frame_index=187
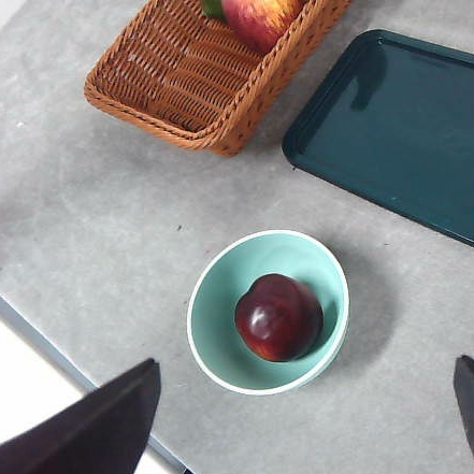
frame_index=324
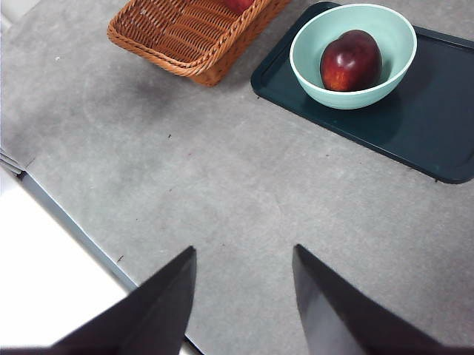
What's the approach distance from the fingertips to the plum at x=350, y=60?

24.4 cm

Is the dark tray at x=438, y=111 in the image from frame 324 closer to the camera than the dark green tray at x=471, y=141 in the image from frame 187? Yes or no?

yes

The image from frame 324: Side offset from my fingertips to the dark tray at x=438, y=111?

19.7 cm right

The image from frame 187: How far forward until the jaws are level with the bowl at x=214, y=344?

21.7 cm

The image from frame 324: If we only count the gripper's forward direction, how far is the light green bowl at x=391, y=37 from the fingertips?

27.4 cm

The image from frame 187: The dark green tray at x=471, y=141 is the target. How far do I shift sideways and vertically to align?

13.5 cm right, 1.6 cm up

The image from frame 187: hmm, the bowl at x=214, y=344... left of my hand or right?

left

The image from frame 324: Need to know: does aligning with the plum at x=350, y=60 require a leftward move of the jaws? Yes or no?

no

